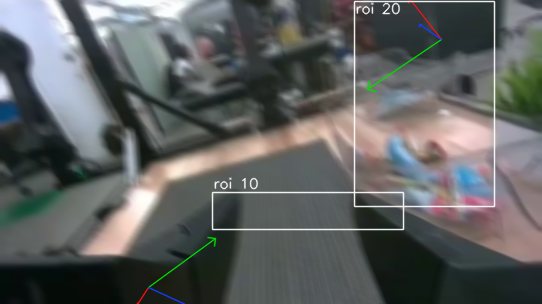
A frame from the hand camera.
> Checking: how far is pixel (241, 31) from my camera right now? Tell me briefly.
Its depth is about 68.2 centimeters.
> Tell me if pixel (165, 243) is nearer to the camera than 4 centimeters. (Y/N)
N
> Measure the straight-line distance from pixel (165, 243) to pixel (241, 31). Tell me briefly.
Close to 70.0 centimeters.
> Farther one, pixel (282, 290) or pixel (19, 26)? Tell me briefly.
Pixel (19, 26) is the farther one.
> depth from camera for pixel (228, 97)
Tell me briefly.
It's roughly 120.6 centimeters from the lens.
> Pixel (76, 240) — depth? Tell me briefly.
Around 48.9 centimeters.
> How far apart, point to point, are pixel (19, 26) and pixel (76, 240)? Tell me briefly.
Around 357.8 centimeters.
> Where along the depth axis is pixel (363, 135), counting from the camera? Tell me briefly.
Pixel (363, 135) sits about 55.0 centimeters away.
